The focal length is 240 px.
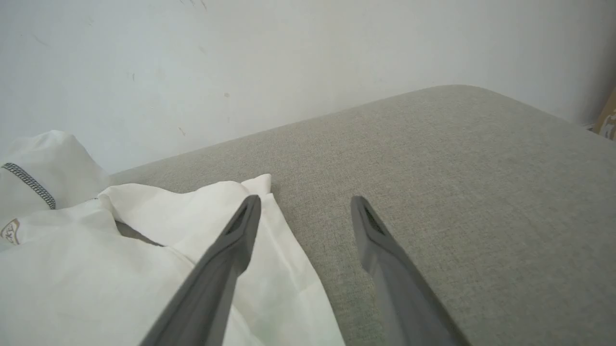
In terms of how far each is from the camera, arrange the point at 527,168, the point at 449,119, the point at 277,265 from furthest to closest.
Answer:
the point at 449,119 → the point at 527,168 → the point at 277,265

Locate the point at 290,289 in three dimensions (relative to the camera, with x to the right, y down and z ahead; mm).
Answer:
(-10, 75, 153)

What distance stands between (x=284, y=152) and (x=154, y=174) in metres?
0.197

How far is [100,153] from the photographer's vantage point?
0.531 meters

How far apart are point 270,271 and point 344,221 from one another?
0.068 meters

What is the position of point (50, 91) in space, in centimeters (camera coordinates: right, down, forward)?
(-49.9, -16.1, 44.0)

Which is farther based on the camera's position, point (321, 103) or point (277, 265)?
point (321, 103)

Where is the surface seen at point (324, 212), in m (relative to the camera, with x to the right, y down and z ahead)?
(0.016, 0.034, 0.202)

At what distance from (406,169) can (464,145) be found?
73mm

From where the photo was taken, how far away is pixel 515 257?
0.142 meters

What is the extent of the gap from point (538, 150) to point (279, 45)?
409mm

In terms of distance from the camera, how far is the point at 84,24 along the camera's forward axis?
384 millimetres

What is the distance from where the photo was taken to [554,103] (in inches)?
22.39

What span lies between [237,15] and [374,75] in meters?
0.281

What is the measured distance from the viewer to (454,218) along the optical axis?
173 millimetres

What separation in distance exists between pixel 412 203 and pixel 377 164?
62 millimetres

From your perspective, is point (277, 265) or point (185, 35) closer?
point (277, 265)

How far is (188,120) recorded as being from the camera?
1.663 ft

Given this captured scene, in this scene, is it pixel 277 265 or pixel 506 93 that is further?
pixel 506 93

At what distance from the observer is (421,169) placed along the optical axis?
223 millimetres

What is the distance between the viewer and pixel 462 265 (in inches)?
5.73

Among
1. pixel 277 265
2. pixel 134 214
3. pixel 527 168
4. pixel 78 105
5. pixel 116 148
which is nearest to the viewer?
pixel 277 265

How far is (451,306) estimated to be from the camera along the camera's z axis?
12.8 cm
